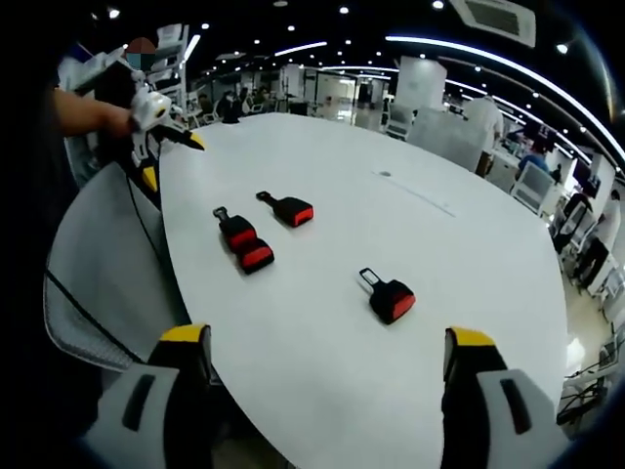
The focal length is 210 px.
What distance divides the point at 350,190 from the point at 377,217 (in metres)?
0.12

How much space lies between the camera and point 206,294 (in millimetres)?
256

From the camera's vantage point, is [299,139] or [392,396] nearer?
[392,396]

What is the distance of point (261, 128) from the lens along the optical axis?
111.5 centimetres

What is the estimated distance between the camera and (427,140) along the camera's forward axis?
3.291ft

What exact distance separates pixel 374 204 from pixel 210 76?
21.204ft

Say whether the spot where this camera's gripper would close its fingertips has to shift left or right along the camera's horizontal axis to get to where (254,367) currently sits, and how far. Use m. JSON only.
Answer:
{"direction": "left", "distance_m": 0.076}

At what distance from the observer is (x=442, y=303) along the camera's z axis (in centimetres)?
26.4

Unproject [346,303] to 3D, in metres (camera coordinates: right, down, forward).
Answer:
(0.036, 0.086, 0.264)

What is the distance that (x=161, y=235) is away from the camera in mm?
358

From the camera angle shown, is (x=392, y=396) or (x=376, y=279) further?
(x=376, y=279)

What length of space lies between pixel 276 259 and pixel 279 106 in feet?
19.31

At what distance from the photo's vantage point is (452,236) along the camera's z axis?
38.8cm

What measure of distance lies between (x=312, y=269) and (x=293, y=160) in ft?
1.54

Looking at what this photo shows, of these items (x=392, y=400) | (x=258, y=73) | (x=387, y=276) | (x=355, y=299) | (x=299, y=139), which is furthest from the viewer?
(x=258, y=73)

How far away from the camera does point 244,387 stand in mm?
170

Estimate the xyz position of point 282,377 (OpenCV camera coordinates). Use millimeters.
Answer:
(-40, 150, 185)

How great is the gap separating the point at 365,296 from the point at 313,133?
0.98 metres

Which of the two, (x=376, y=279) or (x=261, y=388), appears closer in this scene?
(x=261, y=388)

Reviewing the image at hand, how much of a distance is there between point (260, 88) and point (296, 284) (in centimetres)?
664.4

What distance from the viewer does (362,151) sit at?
78.7 cm

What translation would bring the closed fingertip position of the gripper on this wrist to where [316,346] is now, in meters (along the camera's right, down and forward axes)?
(-0.007, 0.063, 0.091)

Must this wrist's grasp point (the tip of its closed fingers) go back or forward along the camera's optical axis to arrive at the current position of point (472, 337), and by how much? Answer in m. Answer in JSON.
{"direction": "back", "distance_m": 0.052}

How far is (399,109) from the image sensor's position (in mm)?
2574

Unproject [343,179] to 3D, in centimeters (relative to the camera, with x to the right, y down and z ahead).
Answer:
(6.7, -16.6, 55.5)

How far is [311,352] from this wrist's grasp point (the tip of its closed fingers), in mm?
110

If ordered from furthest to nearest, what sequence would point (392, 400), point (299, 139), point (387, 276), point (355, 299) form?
1. point (299, 139)
2. point (387, 276)
3. point (355, 299)
4. point (392, 400)
